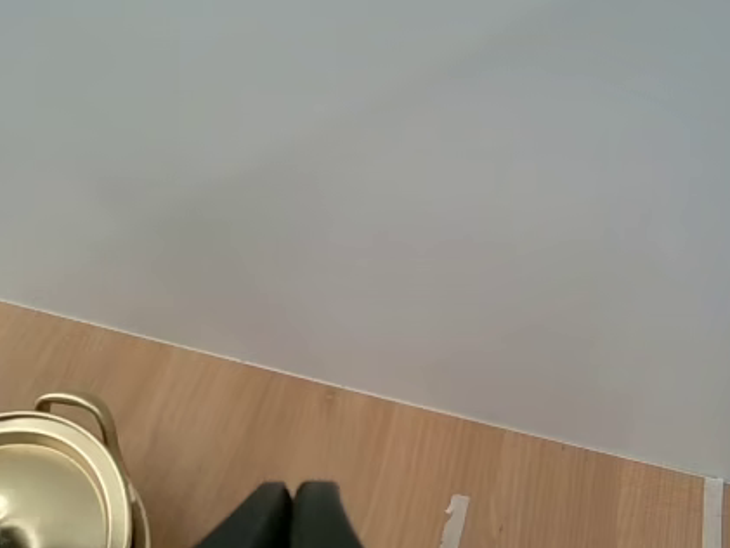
Which is at a greater distance from the camera, pixel (278, 443) or the pot near (54, 507)?

Pixel (278, 443).

Compute the depth difference, pixel (32, 319) minus pixel (210, 515).

11.3 centimeters.

At what distance from the camera does pixel (156, 491) appear?

46.0 centimeters.

Distance, the pot near (54, 507) to pixel (531, 363)?

29.4 centimeters.

Pixel (7, 68) is how far from the camera?

35.0 centimeters.

